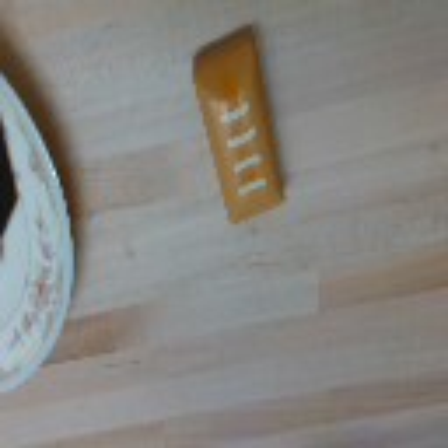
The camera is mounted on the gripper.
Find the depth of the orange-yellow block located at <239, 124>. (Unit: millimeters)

About 301 mm.

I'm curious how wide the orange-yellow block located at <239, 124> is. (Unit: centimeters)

I'd say 4.4 cm.

